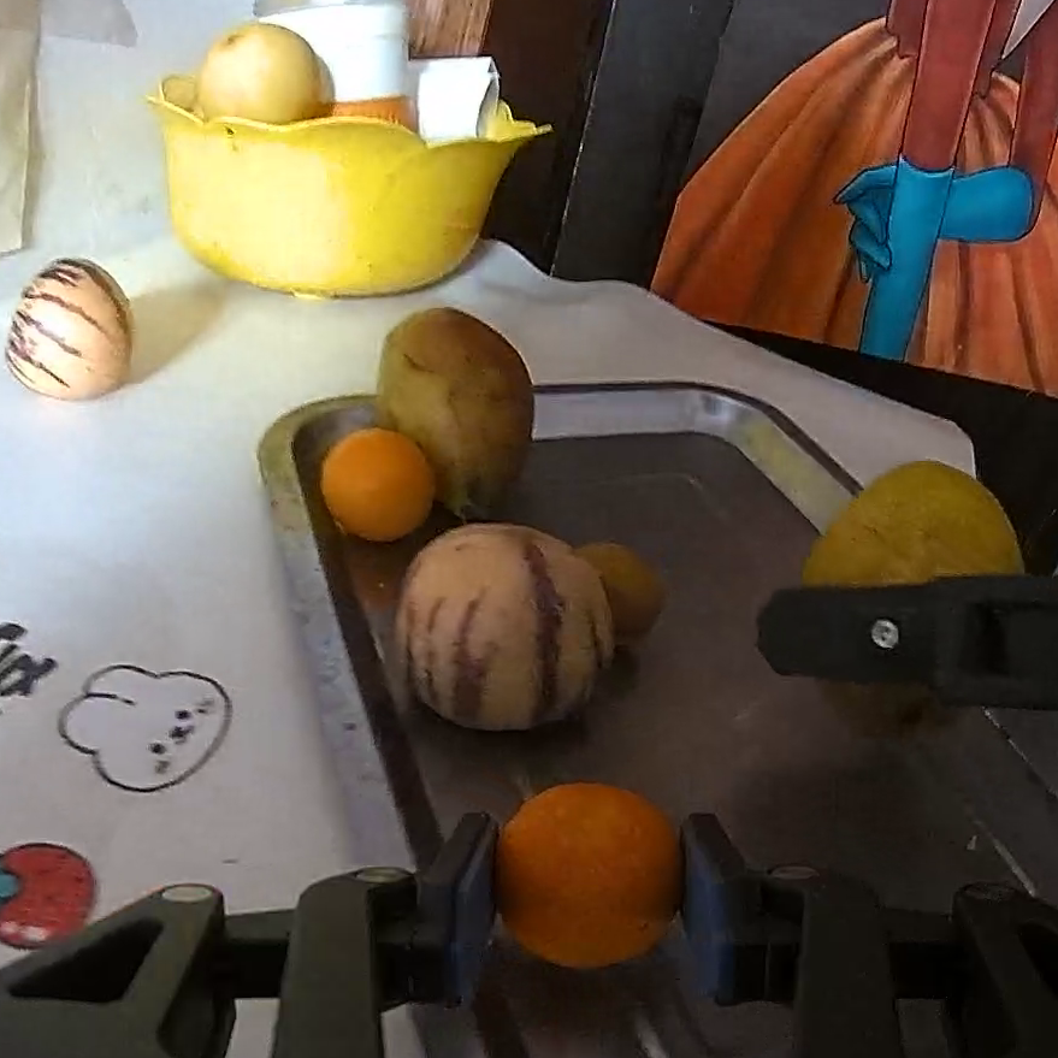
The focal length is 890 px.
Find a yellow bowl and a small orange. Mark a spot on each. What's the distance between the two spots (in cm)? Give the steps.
Yellow bowl: at (327, 197), depth ≈ 35.9 cm
Small orange: at (589, 874), depth ≈ 13.4 cm
Difference in the image plane ≈ 25.9 cm
Depth difference = 35.9 - 13.4 = 22.5 cm
Total distance = √(difference in the image plane² + depth difference²) = √(25.9² + 22.5²) = 34.3 cm
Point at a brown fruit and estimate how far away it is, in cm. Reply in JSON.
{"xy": [460, 408], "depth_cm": 26.5}
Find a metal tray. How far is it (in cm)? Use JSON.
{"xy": [773, 438], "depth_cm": 34.4}
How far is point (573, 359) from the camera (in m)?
0.422
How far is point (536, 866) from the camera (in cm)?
13.6
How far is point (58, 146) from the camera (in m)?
0.349
